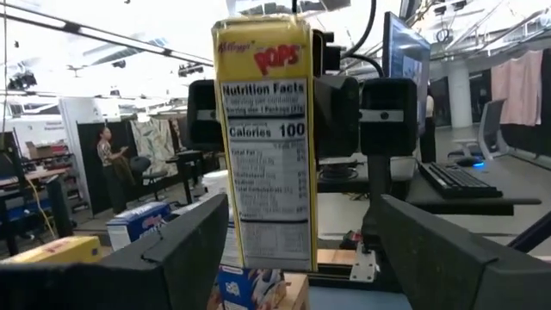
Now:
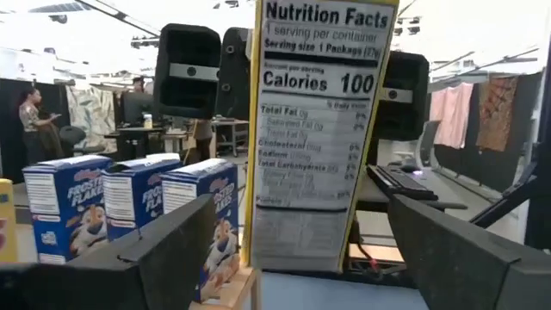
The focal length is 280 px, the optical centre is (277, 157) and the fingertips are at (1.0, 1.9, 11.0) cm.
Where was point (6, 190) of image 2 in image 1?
[95, 245]
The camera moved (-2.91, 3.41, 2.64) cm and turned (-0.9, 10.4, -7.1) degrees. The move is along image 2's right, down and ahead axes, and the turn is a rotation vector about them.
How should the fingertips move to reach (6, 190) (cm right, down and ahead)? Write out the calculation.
In image 1: (95, 245)
Lens distortion: small
Corrected for the turn = (95, 245) rotated by (0.9, -10.4, 7.1) degrees = (2, 224)
Shift in y = 224 - 190 = 34 px
Pixels from centre = 224 - 157 = 67 px
Depth = (focal length * move down - pixels from centre * move ahead) / shift = (280 * 3.41 - 67 * 2.64) / 34 = (954.8 - 176.88) / 34 = 777.92 / 34 = 22.9 cm
Right of the camera ~ -22.5 cm
Down from the camera ~ 2.8 cm
Offset = (right, down, depth) - fingertips = (-22.5, 2.8, 22.9) - (1.0, 1.9, 11.0) = (-23.5, 0.9, 11.9) cm
Would the fingertips close on that exact spot? no
